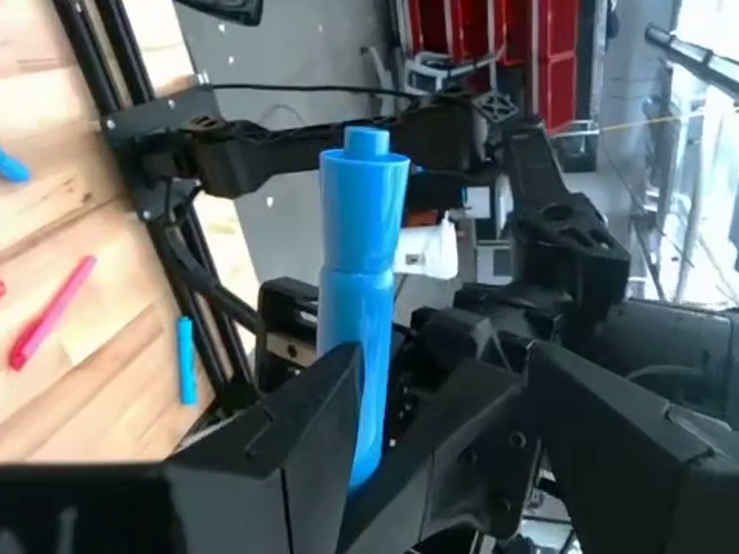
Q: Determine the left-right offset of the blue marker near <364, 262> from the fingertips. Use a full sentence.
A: The TCP must translate sideways to align with the blue marker near <364, 262>, by 18 millimetres to the left.
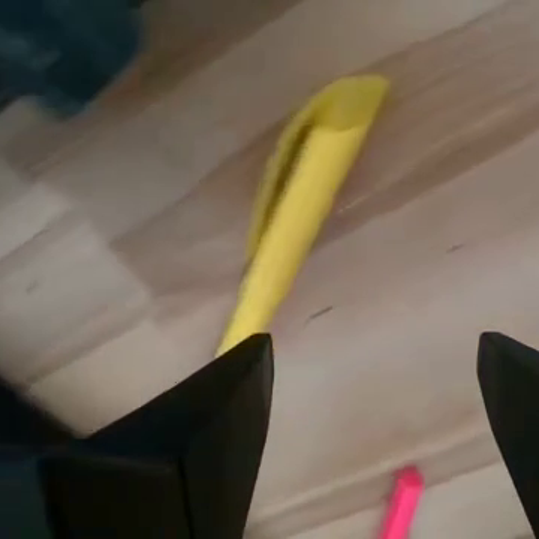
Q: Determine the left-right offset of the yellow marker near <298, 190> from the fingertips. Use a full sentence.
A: The TCP must translate sideways to align with the yellow marker near <298, 190>, by 19 millimetres to the left.
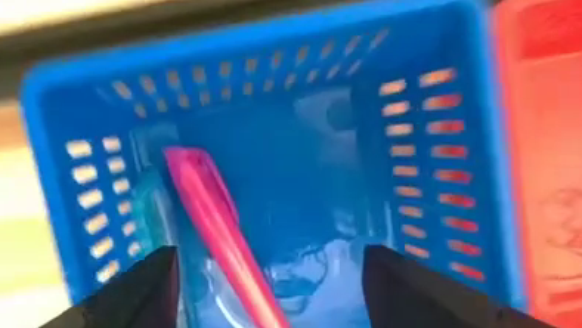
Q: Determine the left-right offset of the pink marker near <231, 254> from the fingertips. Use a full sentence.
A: The TCP must translate sideways to align with the pink marker near <231, 254>, by 10 millimetres to the left.
